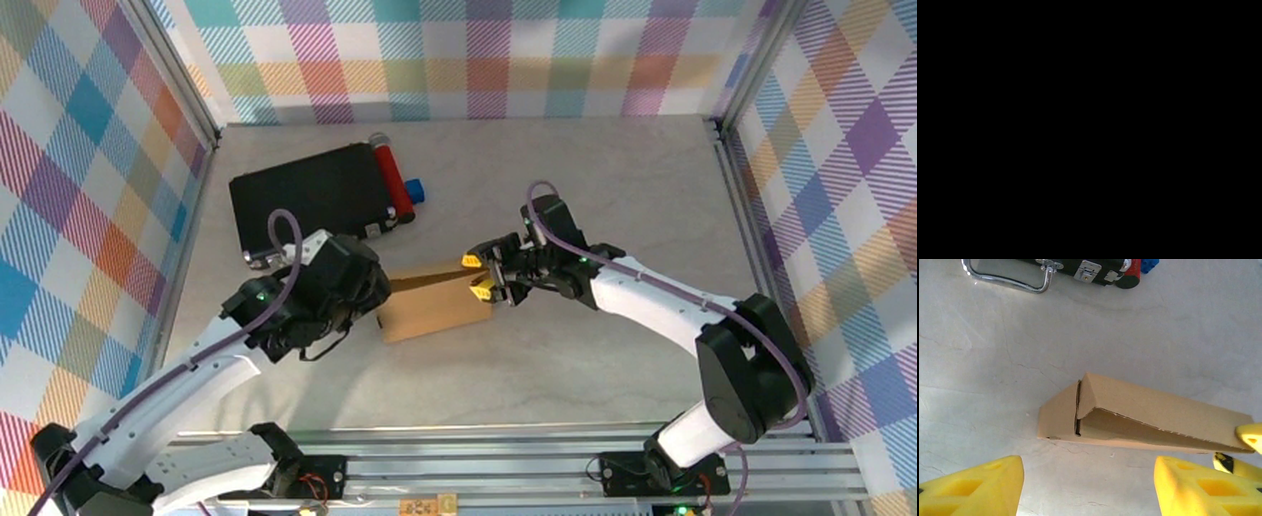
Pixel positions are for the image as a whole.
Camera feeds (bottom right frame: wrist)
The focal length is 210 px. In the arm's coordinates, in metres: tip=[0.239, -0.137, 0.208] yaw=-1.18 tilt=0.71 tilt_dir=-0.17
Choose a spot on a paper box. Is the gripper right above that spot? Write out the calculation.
Paper box: at (1144, 414)
Spot straight below the gripper: (1024, 434)
Offset right in the picture ≈ 0.062 m
Offset up in the picture ≈ 0.023 m
Picture right, in the arm's axes = (cos(yaw), sin(yaw)) = (cos(-1.18), sin(-1.18)) = (0.381, -0.925)
Picture up, in the arm's axes = (-sin(yaw), cos(yaw)) = (0.925, 0.381)
Move = offset right × picture right + offset up × picture up = 0.062 × (0.381, -0.925) + 0.023 × (0.925, 0.381) = (0.045, -0.049) m
New position = tip + move = (0.239, -0.137) + (0.045, -0.049) = (0.284, -0.186) m
Distance to move = √(0.045² + (-0.049)²) = 0.067 m
Lined up (within 0.02 m)? 0.067 ≥ 0.02, so no
